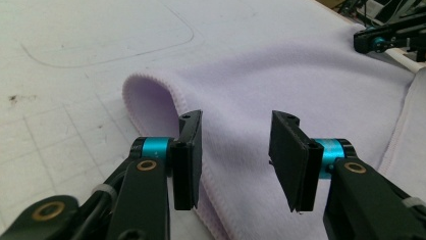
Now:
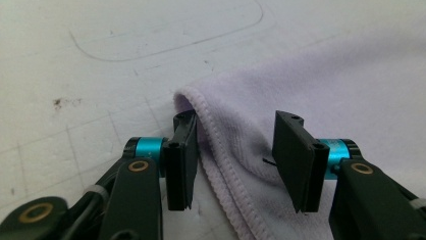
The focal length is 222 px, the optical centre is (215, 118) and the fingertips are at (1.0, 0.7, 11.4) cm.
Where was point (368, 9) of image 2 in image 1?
[274, 33]
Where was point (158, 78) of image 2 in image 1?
[107, 79]
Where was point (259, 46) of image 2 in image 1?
[190, 57]
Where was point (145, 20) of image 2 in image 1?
[93, 38]
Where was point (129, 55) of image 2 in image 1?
[80, 63]
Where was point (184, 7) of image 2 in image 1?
[128, 29]
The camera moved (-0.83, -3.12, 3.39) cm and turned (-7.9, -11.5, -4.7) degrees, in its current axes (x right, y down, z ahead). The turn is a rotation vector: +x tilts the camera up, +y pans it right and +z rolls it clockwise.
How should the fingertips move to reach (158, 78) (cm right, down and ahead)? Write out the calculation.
In image 1: (107, 79)
Lens distortion: small
Corrected for the turn = (107, 79) rotated by (7.9, 11.5, 4.7) degrees = (160, 44)
Disparity in y = 44 - 78 = -34 px
Pixels from centre = 44 - 118 = -74 px
Depth = (focal length * move down - pixels from centre * move ahead) / disparity = (222 * (-3.12) - (-74) * 3.39) / (-34) = (-692.64 - (-250.86)) / (-34) = -441.78 / (-34) = 13.0 cm
Right of the camera = (x - centre x) * depth / focal length = (158 - 215) * 13.0 / 222 = -3.3 cm
Down from the camera = (y - centre y) * depth / focal length = (78 - 118) * 13.0 / 222 = -2.3 cm
Offset = (right, down, depth) - fingertips = (-3.3, -2.3, 13.0) - (1.0, 0.7, 11.4) = (-4.3, -3.0, 1.6) cm
Between the fingers? no
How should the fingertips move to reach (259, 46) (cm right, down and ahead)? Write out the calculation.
In image 1: (190, 57)
Lens distortion: small
Corrected for the turn = (190, 57) rotated by (7.9, 11.5, 4.7) degrees = (241, 22)
Disparity in y = 22 - 46 = -24 px
Pixels from centre = 22 - 118 = -96 px
Depth = (focal length * move down - pixels from centre * move ahead) / disparity = (222 * (-3.12) - (-96) * 3.39) / (-24) = (-692.64 - (-325.44)) / (-24) = -367.2 / (-24) = 15.3 cm
Right of the camera = (x - centre x) * depth / focal length = (259 - 215) * 15.3 / 222 = 3.0 cm
Down from the camera = (y - centre y) * depth / focal length = (46 - 118) * 15.3 / 222 = -5.0 cm
Offset = (right, down, depth) - fingertips = (3.0, -5.0, 15.3) - (1.0, 0.7, 11.4) = (2.0, -5.7, 3.9) cm
Between the fingers? no
